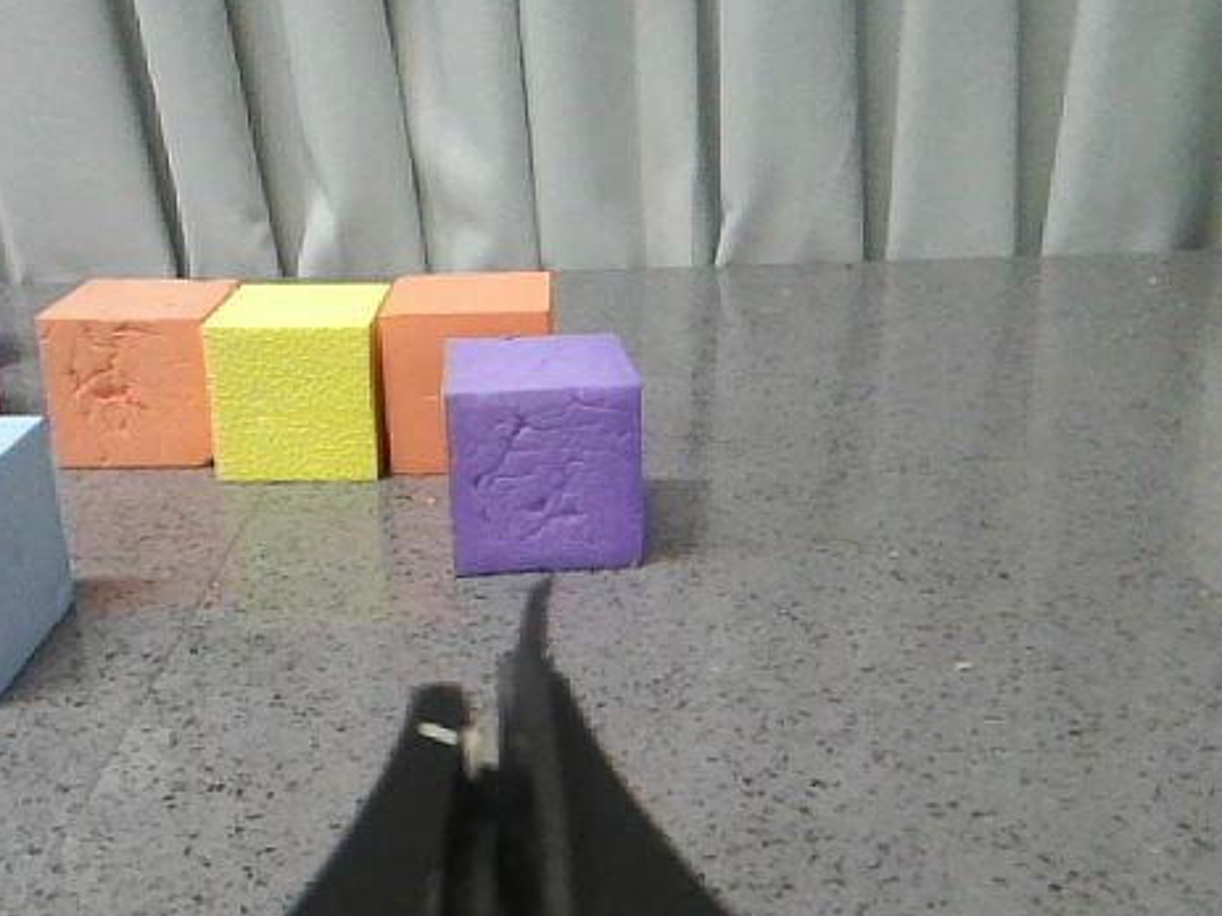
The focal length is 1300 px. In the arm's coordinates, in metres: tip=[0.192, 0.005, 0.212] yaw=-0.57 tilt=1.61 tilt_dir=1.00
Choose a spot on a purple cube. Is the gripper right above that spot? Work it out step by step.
Purple cube: at (545, 452)
Spot straight below the gripper: below the picture
Error right in the picture ~ 0.010 m
Error up in the picture ~ 0.258 m
Picture right, in the arm's axes = (cos(yaw), sin(yaw)) = (cos(-0.57), sin(-0.57)) = (0.842, -0.540)
Picture up, in the arm's axes = (-sin(yaw), cos(yaw)) = (0.540, 0.842)
Move = error right * picture right + error up * picture up = 0.010 * (0.842, -0.540) + 0.258 * (0.540, 0.842) = (0.148, 0.212) m
Target = tip + move = (0.192, 0.005) + (0.148, 0.212) = (0.340, 0.217) m
Distance to move = sqrt(0.148**2 + 0.212**2) = 0.259 m
Lined up (within 0.02 m)? 0.259 >= 0.02, so no
